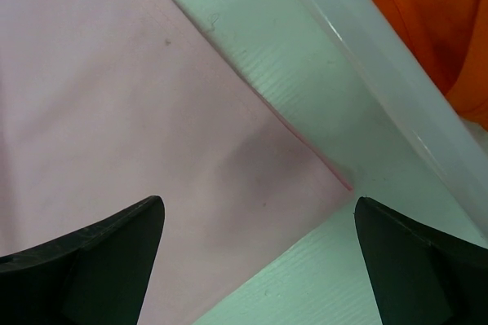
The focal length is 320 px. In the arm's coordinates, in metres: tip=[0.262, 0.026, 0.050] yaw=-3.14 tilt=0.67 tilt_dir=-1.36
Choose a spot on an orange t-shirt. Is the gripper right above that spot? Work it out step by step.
Orange t-shirt: at (455, 13)
Where the gripper would land: (267, 171)
Offset right in the image ≈ 0.094 m
Offset up in the image ≈ 0.088 m
Image right, in the arm's axes = (cos(yaw), sin(yaw)) = (cos(-3.14), sin(-3.14)) = (-1.000, -0.002)
Image up, in the arm's axes = (-sin(yaw), cos(yaw)) = (0.002, -1.000)
Move = offset right × image right + offset up × image up = 0.094 × (-1.000, -0.002) + 0.088 × (0.002, -1.000) = (-0.094, -0.088) m
Goal = tip + move = (0.262, 0.026) + (-0.094, -0.088) = (0.168, -0.062) m
Length of the move = √((-0.094)² + (-0.088)²) = 0.129 m
Lined up (within 0.02 m)? 0.129 ≥ 0.02, so no
